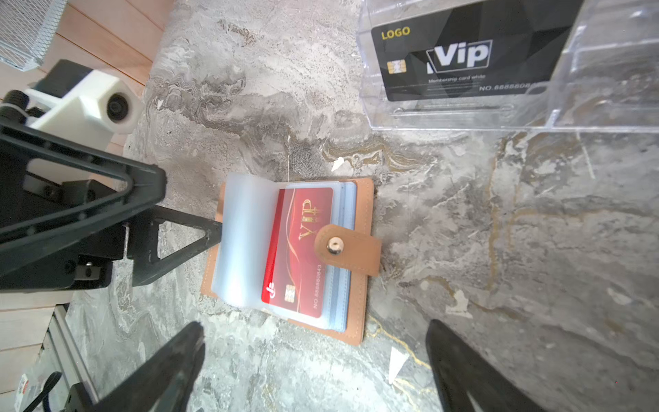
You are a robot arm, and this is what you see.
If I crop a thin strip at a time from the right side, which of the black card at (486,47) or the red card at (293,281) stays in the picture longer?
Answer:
The red card.
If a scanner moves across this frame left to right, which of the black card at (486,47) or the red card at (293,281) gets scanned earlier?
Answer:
The red card.
